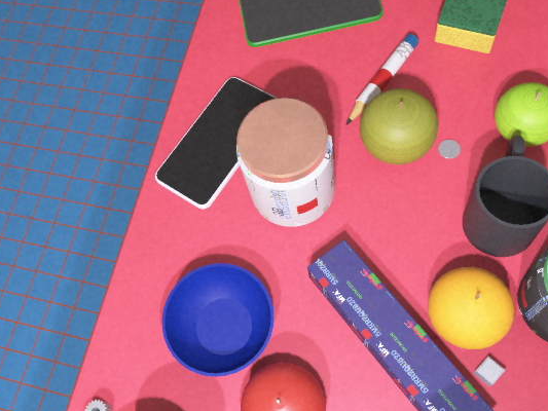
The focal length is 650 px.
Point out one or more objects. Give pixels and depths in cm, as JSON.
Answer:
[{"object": "sponge", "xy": [475, 4], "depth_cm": 69.8}, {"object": "jar", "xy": [287, 160], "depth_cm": 56.2}, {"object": "cube", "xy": [488, 371], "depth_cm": 57.6}]

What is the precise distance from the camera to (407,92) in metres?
0.635

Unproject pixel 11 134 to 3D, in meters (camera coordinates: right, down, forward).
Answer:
(-0.631, -0.172, 1.533)

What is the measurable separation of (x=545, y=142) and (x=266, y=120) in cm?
27.6

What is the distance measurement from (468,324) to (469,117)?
238mm

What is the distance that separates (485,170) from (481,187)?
46 mm

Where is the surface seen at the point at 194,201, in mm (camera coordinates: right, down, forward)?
(-83, -4, 679)

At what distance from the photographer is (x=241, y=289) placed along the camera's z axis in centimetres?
63.1

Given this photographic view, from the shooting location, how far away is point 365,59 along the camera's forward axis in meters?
0.732

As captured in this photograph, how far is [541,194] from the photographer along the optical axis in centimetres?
60.3

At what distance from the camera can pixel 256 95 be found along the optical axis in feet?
2.362

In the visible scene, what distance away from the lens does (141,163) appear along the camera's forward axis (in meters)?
1.462

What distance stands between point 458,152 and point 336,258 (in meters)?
0.177

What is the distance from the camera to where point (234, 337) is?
0.624 m

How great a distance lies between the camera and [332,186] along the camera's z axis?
64.2 centimetres
